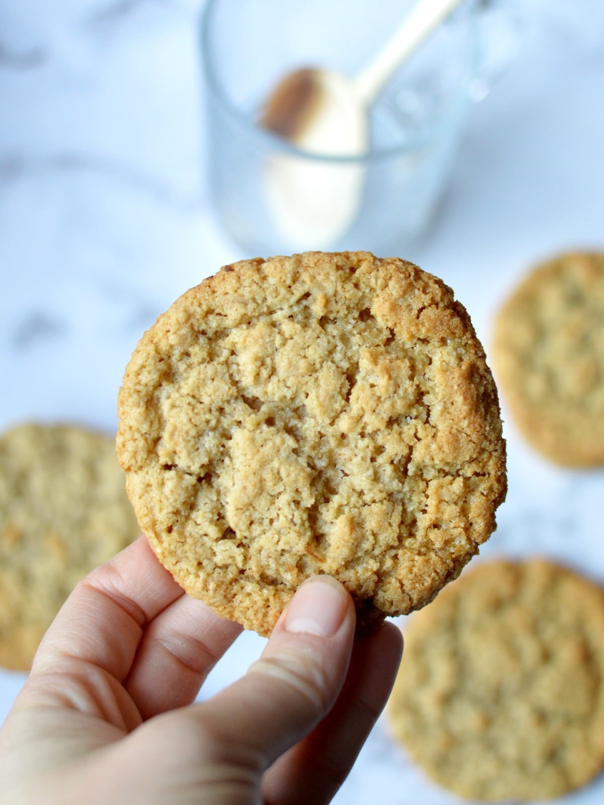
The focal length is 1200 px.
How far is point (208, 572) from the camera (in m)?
0.26
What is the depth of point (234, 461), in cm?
25.5
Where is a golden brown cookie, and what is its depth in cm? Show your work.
Location: (314, 435)
Edges: (118, 438), (498, 429)
Size in the image = √((498 − 118)² + (438 − 429)²) = 380 px
True size ≈ 8.1 cm
Depth = focal length × true size ÷ size in the image = 1200 × 8.1 ÷ 380 = 25.6 cm
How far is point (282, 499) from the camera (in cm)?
25.3
